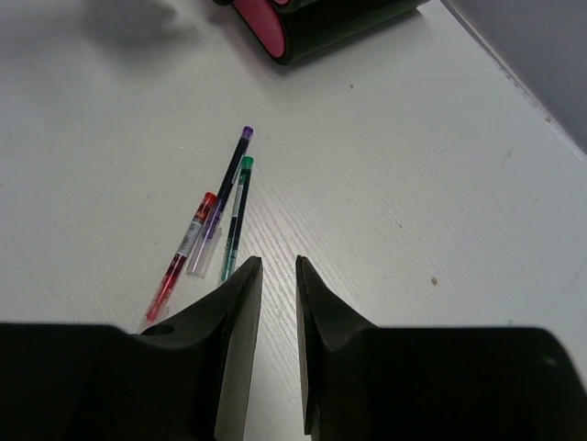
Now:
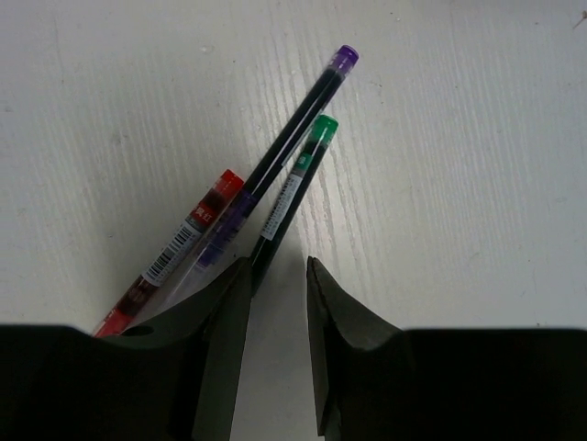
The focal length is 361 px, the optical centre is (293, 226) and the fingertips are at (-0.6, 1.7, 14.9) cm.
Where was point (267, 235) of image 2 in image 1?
[234, 215]
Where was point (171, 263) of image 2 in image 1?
[189, 242]
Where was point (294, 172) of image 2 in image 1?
[239, 183]
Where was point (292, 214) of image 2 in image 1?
[244, 204]
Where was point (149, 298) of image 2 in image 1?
[183, 264]
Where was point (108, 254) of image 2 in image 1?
[156, 250]
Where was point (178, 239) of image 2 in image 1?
[190, 229]
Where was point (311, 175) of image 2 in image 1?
[247, 182]
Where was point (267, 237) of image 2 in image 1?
[235, 216]
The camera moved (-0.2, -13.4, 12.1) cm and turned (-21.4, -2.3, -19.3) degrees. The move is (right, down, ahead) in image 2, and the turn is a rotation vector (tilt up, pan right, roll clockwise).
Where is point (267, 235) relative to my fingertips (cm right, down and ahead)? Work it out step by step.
Same point in image 1: (234, 215)
Lens distortion: small
With the camera's turn undone = (234, 215) rotated by (21.4, 2.3, 19.3) degrees = (275, 56)
Parallax in y = 56 - 235 = -179 px
Pixels from centre = 56 - 226 = -170 px
Depth = (focal length · move down - pixels from centre · move ahead) / parallax = (361 · (-13.4) - (-170) · 12.1) / (-179) = (-4837.4 - (-2057)) / (-179) = -2780.4 / (-179) = 15.5 cm
Right of the camera = (x - centre x) · depth / focal length = (267 - 293) · 15.5 / 361 = -1.1 cm
Down from the camera = (y - centre y) · depth / focal length = (235 - 226) · 15.5 / 361 = 0.4 cm
From the fingertips = (right, down, depth) - fingertips = (-1.1, 0.4, 15.5) - (-0.6, 1.7, 14.9) = (-0.5, -1.3, 0.6) cm
If I closed now, would that point be between the fingertips? maybe
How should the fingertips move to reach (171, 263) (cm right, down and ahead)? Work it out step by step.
Same point in image 1: (189, 242)
Lens distortion: small
With the camera's turn undone = (189, 242) rotated by (21.4, 2.3, 19.3) degrees = (222, 70)
Parallax in y = 70 - 263 = -193 px
Pixels from centre = 70 - 226 = -156 px
Depth = (focal length · move down - pixels from centre · move ahead) / parallax = (361 · (-13.4) - (-156) · 12.1) / (-193) = (-4837.4 - (-1887.6)) / (-193) = -2949.8 / (-193) = 15.3 cm
Right of the camera = (x - centre x) · depth / focal length = (171 - 293) · 15.3 / 361 = -5.2 cm
Down from the camera = (y - centre y) · depth / focal length = (263 - 226) · 15.3 / 361 = 1.6 cm
From the fingertips = (right, down, depth) - fingertips = (-5.2, 1.6, 15.3) - (-0.6, 1.7, 14.9) = (-4.6, -0.1, 0.4) cm
If I closed now, would that point be between the fingertips? maybe
